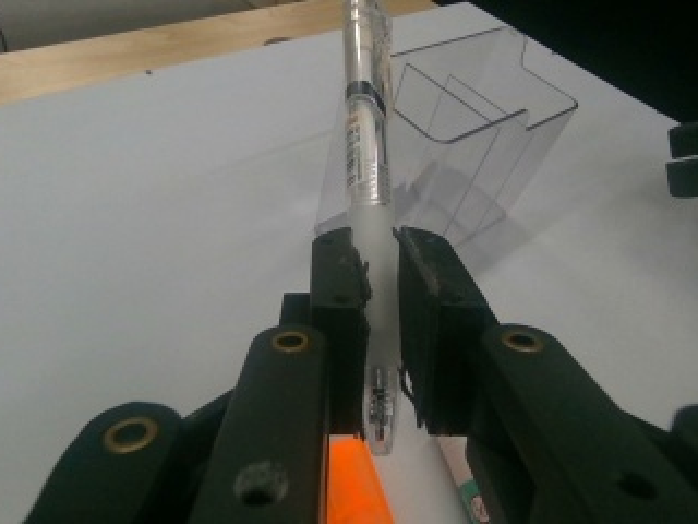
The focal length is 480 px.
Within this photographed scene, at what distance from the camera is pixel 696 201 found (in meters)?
0.382

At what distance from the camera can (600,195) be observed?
36.3 centimetres

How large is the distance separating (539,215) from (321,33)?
0.981ft

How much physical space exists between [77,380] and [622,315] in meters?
0.292

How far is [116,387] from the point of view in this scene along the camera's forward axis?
7.84 inches

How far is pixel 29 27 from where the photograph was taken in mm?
1434

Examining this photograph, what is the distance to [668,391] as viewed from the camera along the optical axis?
256mm

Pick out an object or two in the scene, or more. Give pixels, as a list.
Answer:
- clear organizer (476, 121)
- clear pen (363, 164)

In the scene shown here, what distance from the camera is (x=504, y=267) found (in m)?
0.293

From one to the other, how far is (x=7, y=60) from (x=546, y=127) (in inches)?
15.74

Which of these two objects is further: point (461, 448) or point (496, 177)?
point (496, 177)

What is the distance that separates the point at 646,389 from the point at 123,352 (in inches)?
10.36

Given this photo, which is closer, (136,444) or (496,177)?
(136,444)

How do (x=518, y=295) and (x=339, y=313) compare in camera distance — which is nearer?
(x=339, y=313)

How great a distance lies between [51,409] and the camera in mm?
188

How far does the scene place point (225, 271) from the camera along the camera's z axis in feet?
0.820

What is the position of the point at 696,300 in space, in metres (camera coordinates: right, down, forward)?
(0.218, 0.024, 0.306)

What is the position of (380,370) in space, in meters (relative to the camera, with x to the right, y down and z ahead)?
(0.006, 0.021, 0.091)
